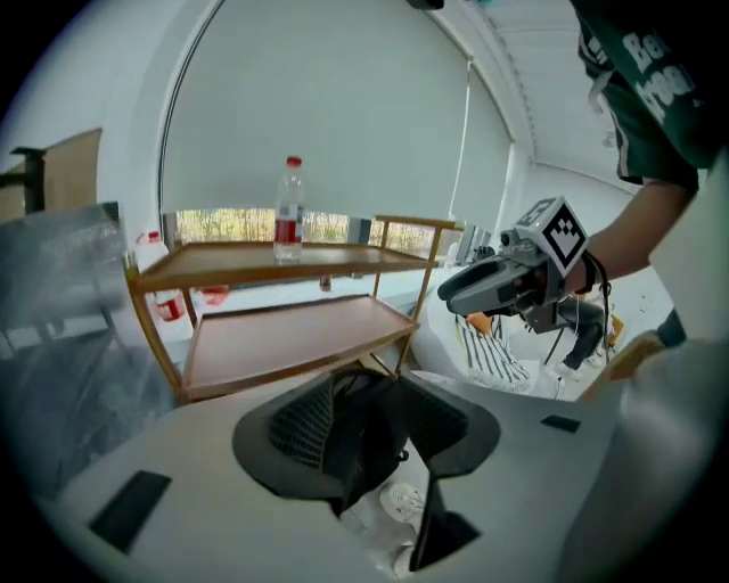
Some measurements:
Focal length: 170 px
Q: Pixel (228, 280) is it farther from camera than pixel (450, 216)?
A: Nope
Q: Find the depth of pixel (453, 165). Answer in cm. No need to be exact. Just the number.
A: 118
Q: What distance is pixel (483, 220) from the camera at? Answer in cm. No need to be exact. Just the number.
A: 203
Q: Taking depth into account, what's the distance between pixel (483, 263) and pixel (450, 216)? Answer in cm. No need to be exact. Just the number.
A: 149
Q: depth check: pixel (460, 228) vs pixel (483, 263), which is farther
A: pixel (460, 228)
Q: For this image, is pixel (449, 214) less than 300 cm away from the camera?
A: Yep
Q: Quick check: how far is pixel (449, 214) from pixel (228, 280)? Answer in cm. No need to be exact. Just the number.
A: 166
